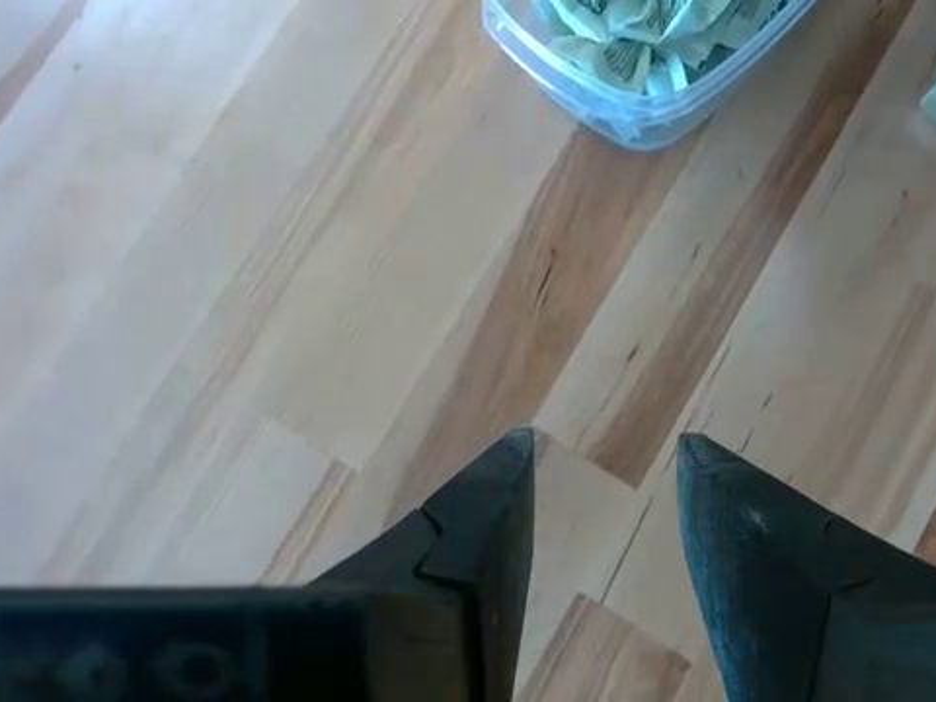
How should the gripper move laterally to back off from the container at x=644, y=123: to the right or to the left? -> Left.
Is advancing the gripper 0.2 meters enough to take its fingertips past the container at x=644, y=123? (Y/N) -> Y.
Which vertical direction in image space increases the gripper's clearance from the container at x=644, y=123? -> Down.
